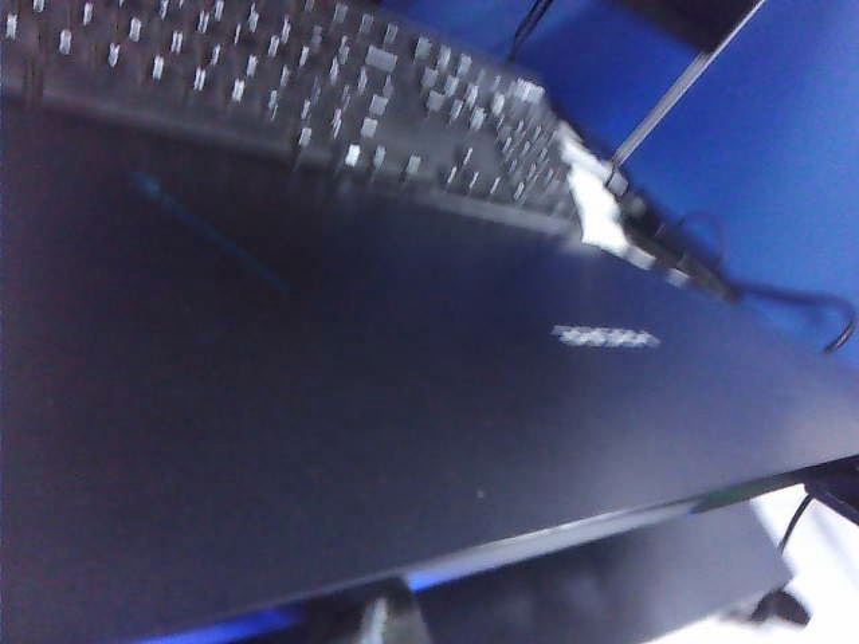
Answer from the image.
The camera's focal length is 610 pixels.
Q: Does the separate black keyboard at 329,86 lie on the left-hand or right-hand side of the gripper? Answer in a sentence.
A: I'm going with left.
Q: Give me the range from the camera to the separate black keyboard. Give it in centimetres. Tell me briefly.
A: Depth: 34.9 centimeters.
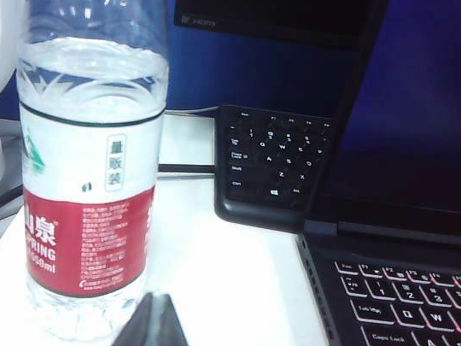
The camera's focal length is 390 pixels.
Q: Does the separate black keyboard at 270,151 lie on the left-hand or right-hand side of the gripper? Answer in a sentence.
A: I'm going with right.
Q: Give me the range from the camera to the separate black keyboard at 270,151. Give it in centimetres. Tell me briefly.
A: Depth: 36.4 centimeters.
